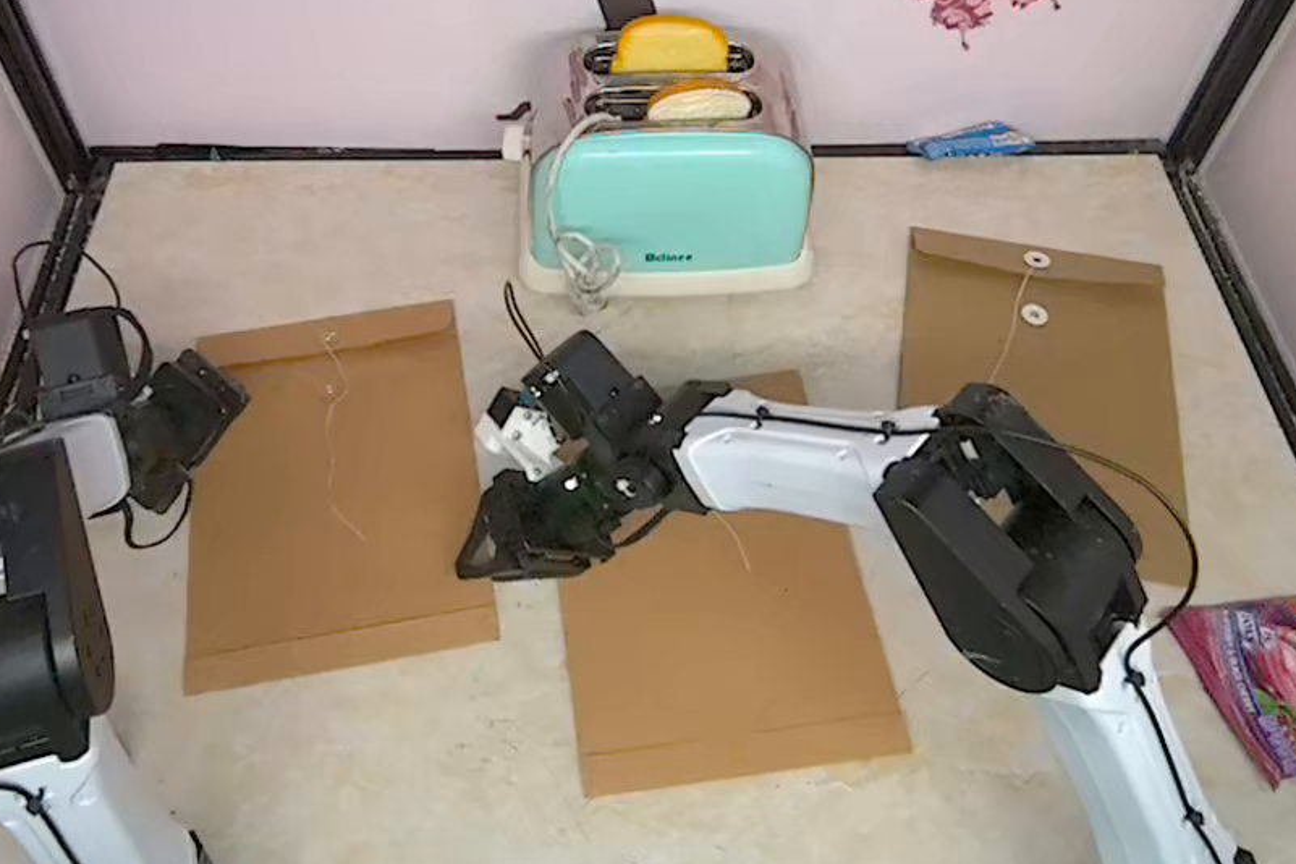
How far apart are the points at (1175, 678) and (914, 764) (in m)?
0.22
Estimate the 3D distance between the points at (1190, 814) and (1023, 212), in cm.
69.1
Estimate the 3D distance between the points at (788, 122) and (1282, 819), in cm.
63.9
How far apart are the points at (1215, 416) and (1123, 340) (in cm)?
9.8
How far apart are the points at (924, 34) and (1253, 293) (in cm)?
41.8
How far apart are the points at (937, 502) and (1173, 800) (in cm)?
22.8
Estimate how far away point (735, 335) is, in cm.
108.0
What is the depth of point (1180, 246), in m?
1.16
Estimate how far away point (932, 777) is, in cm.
84.0
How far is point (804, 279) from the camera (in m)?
1.11
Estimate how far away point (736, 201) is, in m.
1.02
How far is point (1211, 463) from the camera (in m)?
1.00
